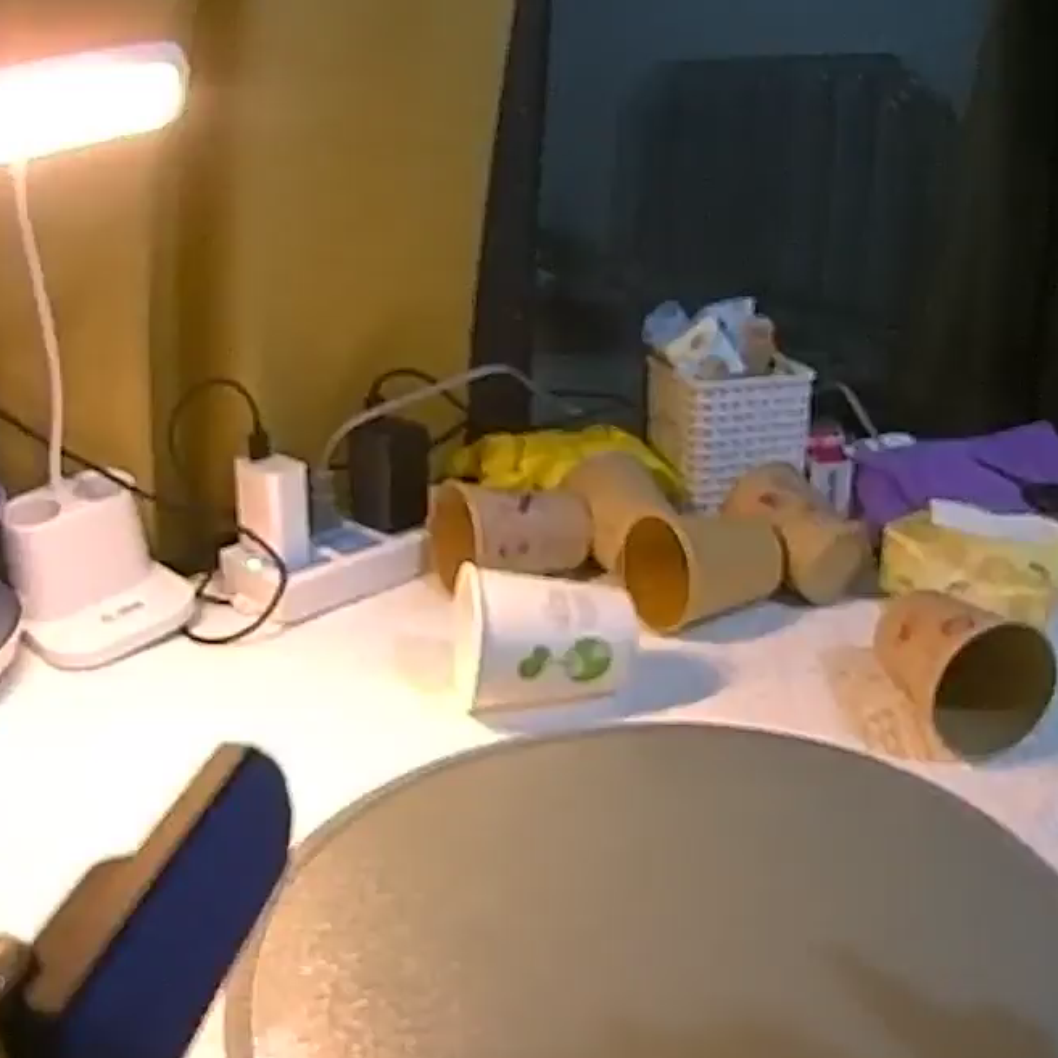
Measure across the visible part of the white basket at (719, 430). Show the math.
Actual size ≈ 12.1 cm
Opposite edges: (648, 433), (809, 433)
Apparent size = 809 − 648 = 161 px
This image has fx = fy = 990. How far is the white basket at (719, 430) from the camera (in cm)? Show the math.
Distance = focal length × actual size / apparent size = 990 × 12.1 / 161 = 74.4 cm
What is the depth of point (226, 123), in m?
0.517
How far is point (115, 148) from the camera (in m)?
0.456
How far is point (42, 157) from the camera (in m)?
0.428
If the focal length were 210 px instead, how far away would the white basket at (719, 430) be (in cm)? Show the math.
Distance = focal length × actual size / apparent size = 210 × 12.1 / 161 = 15.8 cm
